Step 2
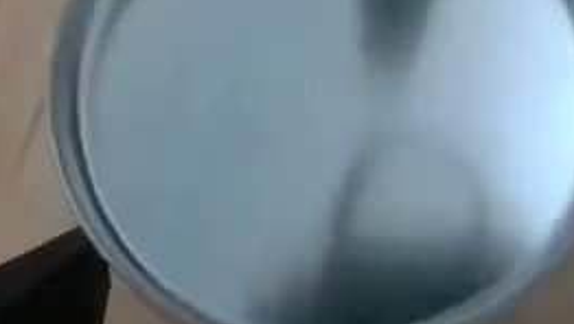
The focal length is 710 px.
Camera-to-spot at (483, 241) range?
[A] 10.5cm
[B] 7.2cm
B

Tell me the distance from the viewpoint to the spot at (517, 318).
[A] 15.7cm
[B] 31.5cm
A

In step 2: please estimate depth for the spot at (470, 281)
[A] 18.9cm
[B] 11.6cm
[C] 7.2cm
C

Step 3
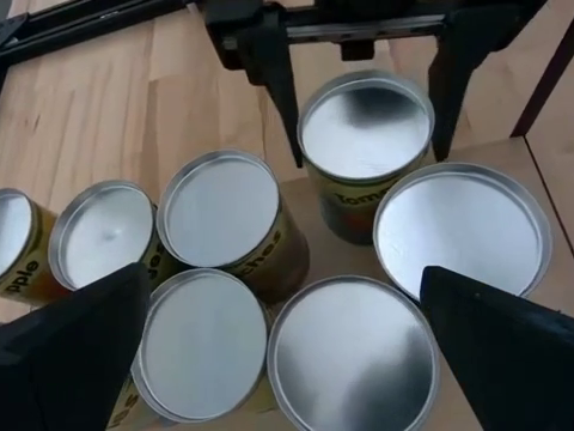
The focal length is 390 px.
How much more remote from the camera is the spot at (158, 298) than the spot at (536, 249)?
2.7cm

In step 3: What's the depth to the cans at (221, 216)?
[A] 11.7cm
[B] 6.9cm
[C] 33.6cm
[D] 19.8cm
D

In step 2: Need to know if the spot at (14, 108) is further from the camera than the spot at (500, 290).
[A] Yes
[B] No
A

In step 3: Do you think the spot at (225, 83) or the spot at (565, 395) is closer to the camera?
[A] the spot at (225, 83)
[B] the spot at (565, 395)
B

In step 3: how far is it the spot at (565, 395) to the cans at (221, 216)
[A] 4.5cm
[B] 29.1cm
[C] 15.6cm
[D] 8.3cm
C

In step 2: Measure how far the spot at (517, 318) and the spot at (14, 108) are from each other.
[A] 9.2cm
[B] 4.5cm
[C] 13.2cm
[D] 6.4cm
C

